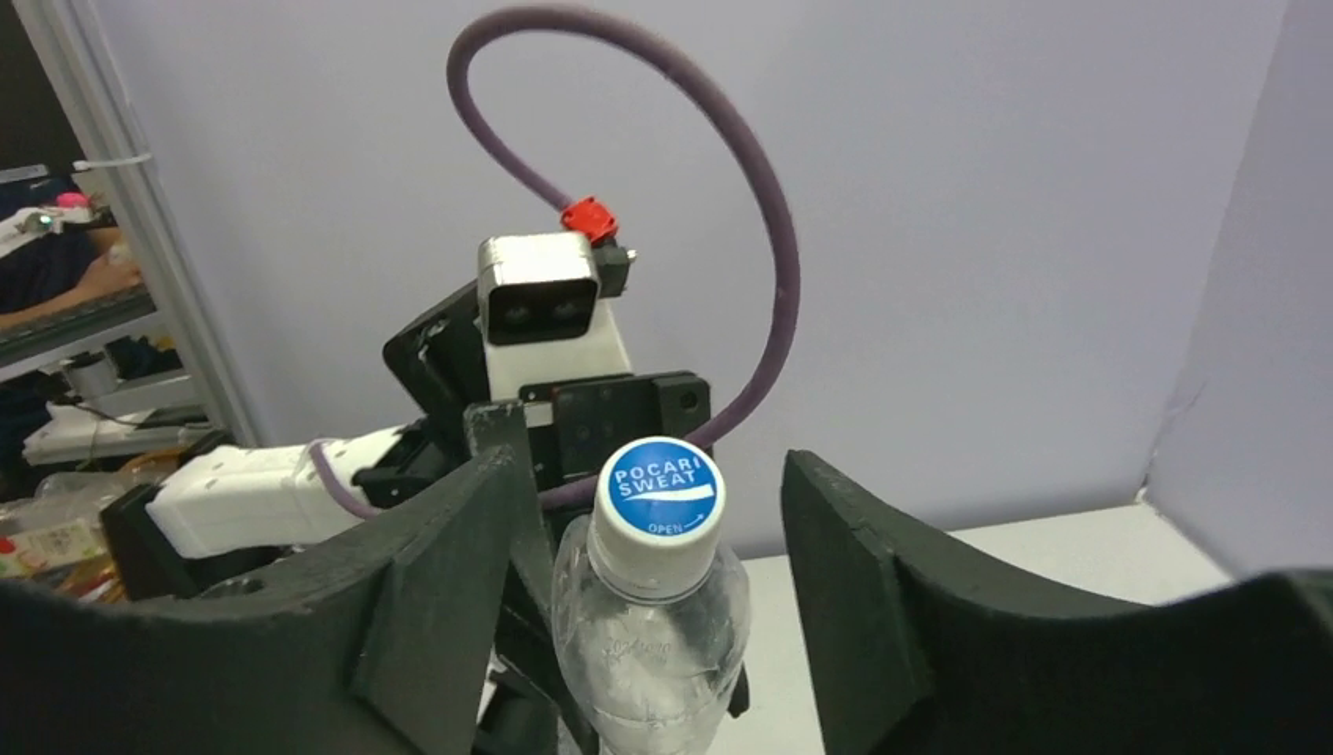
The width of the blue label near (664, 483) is 23 mm.
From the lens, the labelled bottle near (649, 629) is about 172 mm away.
